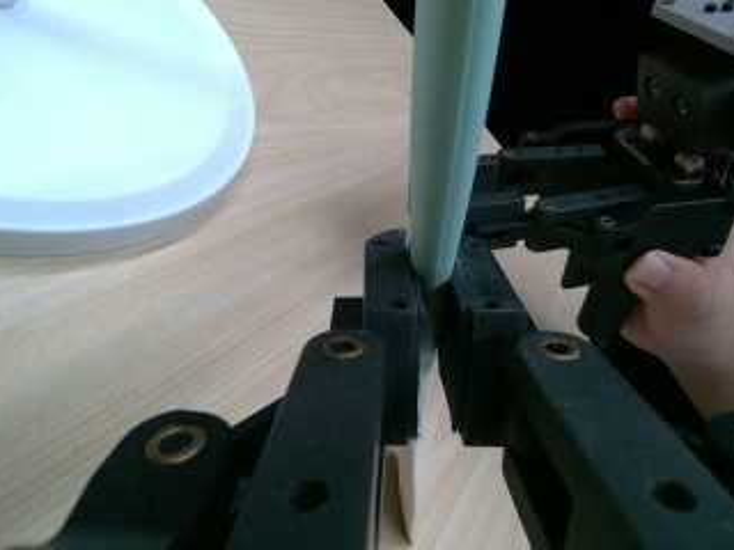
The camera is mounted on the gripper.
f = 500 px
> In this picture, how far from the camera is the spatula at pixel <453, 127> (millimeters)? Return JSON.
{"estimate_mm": 66}
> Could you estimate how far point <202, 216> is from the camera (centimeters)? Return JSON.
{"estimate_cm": 20.2}
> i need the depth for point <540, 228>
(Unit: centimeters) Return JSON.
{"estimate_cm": 19.2}
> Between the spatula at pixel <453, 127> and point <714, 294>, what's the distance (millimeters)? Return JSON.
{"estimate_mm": 210}
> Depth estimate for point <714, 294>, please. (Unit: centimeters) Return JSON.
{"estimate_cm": 21.6}
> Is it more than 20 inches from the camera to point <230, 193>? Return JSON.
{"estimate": false}
